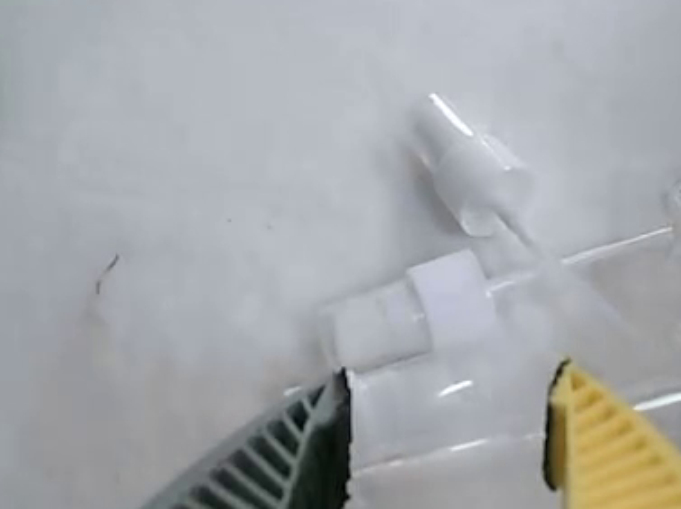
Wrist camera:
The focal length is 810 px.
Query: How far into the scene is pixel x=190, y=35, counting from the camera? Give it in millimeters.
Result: 287 mm
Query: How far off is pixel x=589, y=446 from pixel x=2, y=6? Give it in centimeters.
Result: 27.9 cm
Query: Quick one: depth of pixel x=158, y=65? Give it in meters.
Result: 0.281 m
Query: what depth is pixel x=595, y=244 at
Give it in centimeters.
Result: 21.8 cm
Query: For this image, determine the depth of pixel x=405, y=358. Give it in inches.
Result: 8.1 in
